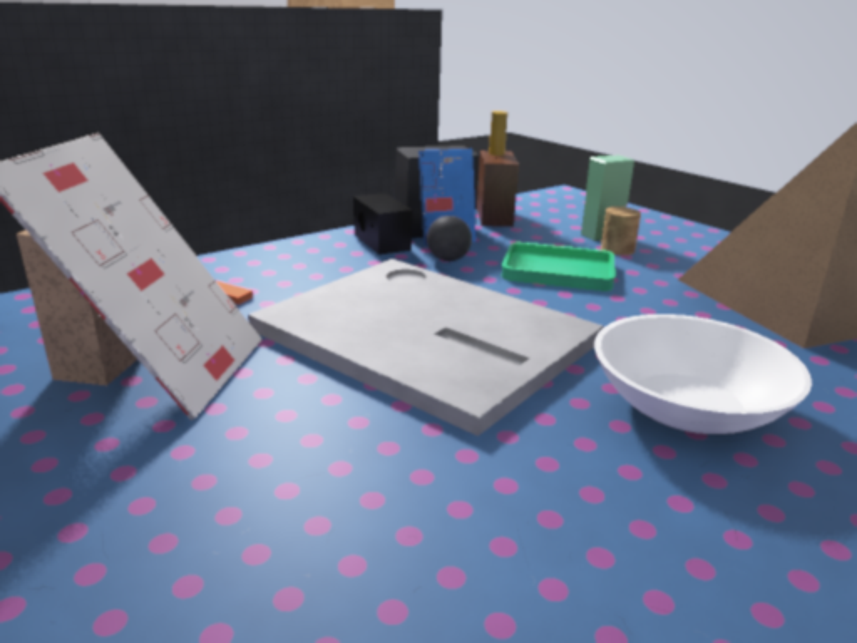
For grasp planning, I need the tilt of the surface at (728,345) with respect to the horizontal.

58 deg.

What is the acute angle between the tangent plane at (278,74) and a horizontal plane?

90 deg.

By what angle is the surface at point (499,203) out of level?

90 deg.

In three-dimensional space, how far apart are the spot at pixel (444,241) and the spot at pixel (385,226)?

6.0 cm.

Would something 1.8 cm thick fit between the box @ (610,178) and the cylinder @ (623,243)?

No.

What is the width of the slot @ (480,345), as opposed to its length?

1.4 cm.

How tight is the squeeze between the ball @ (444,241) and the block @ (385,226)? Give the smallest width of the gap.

2.1 cm.

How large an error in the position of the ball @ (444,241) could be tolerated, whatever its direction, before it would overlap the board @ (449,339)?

3.6 cm.

